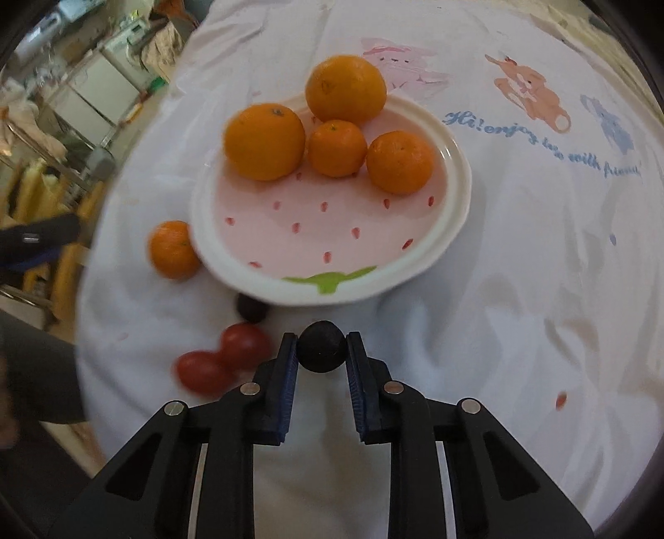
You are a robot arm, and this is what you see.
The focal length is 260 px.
Need the farther of the dark round fruit seen at (x=322, y=349) and the loose orange seen at (x=173, y=248) from the camera. the loose orange
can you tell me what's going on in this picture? a black gripper is holding a small dark round item over a white cloth, near a pink plate of orange citrus fruit and some small red fruits.
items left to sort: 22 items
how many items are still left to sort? there are 22 items left to sort.
How wide do my fingers need to spread to hold the dark round fruit seen at (x=322, y=349)? 1 inch
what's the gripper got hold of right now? a small dark round item
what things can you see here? orange citrus fruits, a pink plate, small red fruits, dark round items, a white cloth, a gripper
